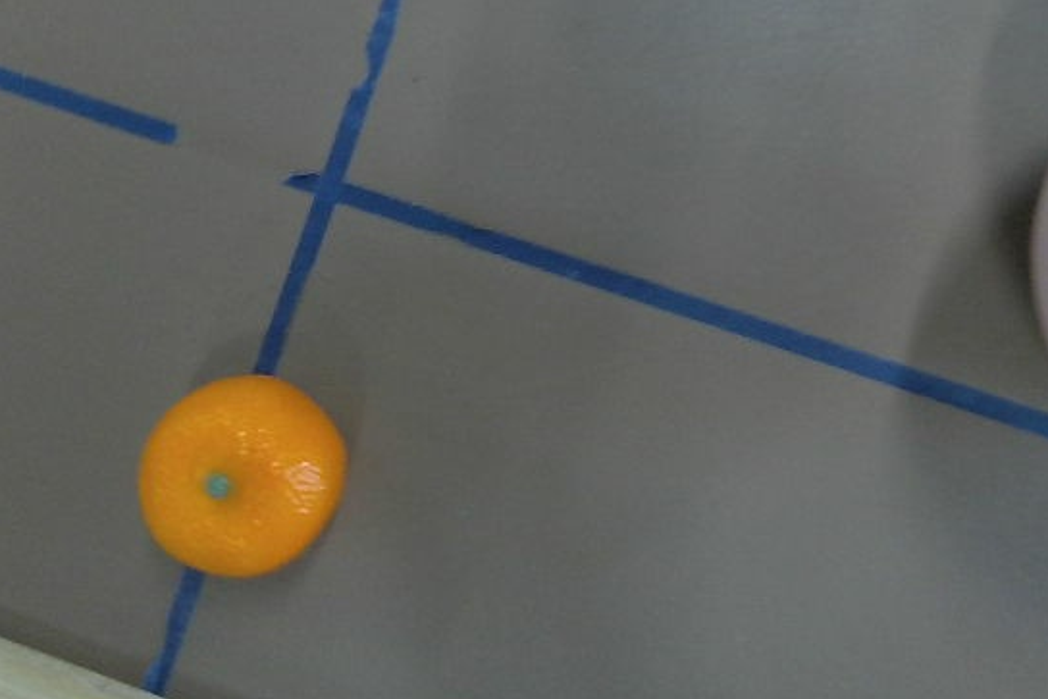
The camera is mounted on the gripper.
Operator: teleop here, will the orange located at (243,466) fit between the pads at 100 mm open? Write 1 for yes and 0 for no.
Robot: 1
